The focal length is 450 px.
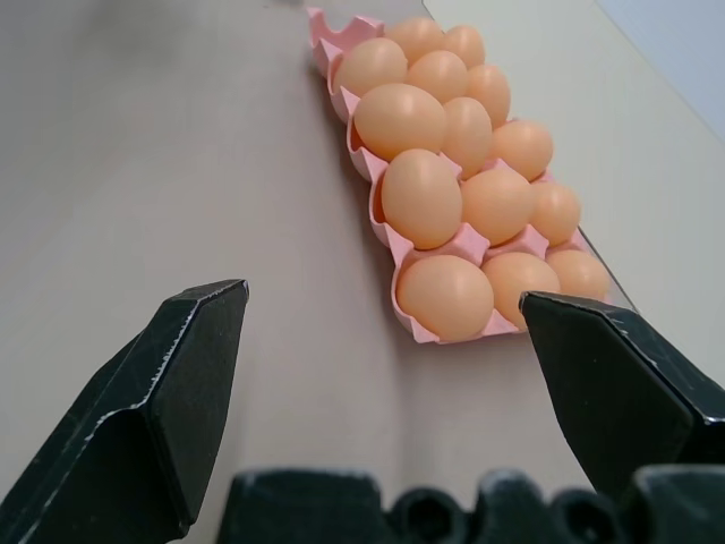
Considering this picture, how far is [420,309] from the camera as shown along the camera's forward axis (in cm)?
19.6

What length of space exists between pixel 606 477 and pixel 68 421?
0.080 metres

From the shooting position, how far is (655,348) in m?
0.066

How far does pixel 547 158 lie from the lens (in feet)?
0.926

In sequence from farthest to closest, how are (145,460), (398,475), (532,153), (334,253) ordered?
(532,153), (334,253), (398,475), (145,460)

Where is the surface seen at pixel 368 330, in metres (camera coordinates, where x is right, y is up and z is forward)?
(0.005, -0.028, 0.210)

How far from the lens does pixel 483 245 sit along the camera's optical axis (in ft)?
0.746

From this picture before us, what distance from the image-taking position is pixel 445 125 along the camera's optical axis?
23.9 cm

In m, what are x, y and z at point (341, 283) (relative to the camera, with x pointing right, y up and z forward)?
(-0.008, -0.006, 0.218)

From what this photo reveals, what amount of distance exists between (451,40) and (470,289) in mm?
204

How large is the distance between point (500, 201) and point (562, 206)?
0.150ft

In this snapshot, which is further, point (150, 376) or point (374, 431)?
point (374, 431)

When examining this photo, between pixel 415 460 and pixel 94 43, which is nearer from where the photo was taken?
pixel 415 460

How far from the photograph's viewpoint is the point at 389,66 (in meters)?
0.253

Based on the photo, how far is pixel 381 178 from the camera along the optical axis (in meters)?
0.222

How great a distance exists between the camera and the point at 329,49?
267mm

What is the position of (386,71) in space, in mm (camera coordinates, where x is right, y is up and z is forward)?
(17, 112, 252)

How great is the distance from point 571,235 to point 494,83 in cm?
11.4

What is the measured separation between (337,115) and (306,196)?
0.256 ft

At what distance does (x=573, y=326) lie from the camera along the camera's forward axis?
0.267 ft

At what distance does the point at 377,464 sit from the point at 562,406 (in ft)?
0.355

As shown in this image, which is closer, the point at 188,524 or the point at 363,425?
the point at 188,524

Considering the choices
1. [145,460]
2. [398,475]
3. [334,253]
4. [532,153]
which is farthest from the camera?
[532,153]
